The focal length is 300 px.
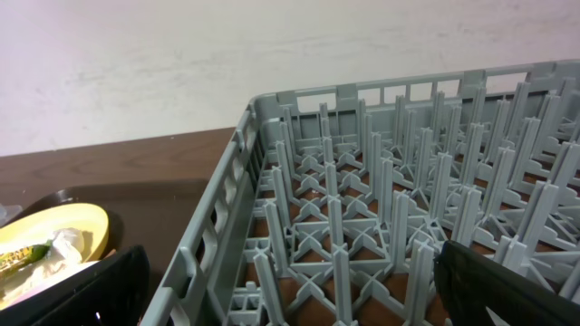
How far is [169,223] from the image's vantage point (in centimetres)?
38.1

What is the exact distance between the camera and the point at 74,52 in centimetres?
55.2

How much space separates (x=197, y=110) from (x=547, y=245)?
0.57 meters

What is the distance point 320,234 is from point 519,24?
1.746 feet

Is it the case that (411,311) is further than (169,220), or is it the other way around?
(169,220)

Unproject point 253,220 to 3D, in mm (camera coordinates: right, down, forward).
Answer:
(-40, 70, 350)

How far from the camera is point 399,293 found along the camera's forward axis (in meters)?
0.25

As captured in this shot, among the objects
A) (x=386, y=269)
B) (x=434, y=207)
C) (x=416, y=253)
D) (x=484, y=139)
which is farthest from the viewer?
(x=484, y=139)

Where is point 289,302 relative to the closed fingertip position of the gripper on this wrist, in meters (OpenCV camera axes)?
(0.002, 0.088, 0.162)

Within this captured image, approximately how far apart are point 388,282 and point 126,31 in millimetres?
582

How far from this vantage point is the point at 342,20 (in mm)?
515

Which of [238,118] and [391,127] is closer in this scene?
[391,127]

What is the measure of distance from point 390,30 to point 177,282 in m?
0.52

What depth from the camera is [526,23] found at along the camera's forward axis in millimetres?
512

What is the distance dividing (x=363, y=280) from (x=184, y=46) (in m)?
0.50

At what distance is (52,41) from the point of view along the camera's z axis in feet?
1.78

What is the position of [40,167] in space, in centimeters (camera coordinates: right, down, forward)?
(-49.7, 1.3, 58.6)

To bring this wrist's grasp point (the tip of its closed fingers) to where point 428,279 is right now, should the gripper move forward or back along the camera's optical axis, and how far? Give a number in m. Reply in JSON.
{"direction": "forward", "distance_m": 0.106}

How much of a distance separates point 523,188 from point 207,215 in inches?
13.72

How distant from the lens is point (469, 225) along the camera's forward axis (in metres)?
0.24

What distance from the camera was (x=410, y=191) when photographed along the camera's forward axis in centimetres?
33.8

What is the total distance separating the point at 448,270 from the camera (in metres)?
0.08

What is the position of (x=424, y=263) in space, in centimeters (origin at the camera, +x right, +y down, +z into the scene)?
(9.1, 6.8, 19.3)

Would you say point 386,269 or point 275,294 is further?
point 386,269

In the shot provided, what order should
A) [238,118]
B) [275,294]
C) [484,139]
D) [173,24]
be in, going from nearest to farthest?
[275,294] → [484,139] → [173,24] → [238,118]

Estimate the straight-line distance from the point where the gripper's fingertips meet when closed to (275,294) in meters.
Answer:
0.14

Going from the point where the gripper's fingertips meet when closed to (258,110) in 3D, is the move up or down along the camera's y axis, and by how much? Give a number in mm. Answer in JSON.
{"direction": "up", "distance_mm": 115}
